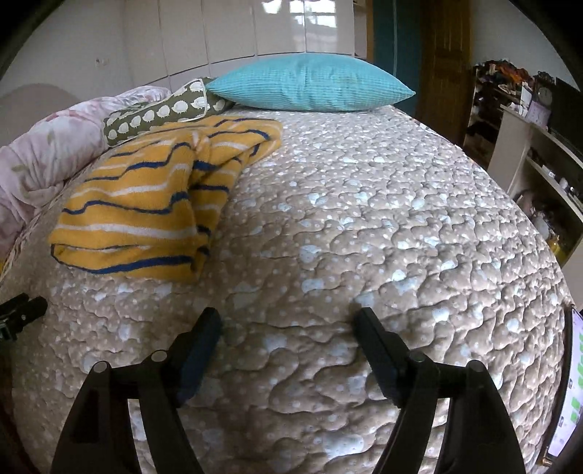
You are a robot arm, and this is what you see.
Quick one: depth of the spot at column 168, row 171? Use a full sentence. The depth of the spot at column 168, row 171 is 0.133 metres.
Please tell me the depth of the spot at column 458, row 191 as seen from the camera. Use a full sentence. The spot at column 458, row 191 lies at roughly 0.190 metres from the camera.
If you measured straight from the spot at column 385, row 235 to the spot at column 294, row 88 with a ruler, what would you get? Use a full sentence. The distance of the spot at column 385, row 235 from the spot at column 294, row 88 is about 0.385 metres.
Using depth, how far is the spot at column 168, row 171 from the spot at column 352, row 216? Use a full sentence. The straight-line distance between the spot at column 168, row 171 and the spot at column 352, row 216 is 0.141 metres.
Which sits in front relative to the camera, the spot at column 125, row 128 or the spot at column 139, row 291? Use a full sentence. Measured from the camera, the closer of the spot at column 125, row 128 and the spot at column 139, row 291 is the spot at column 139, row 291.
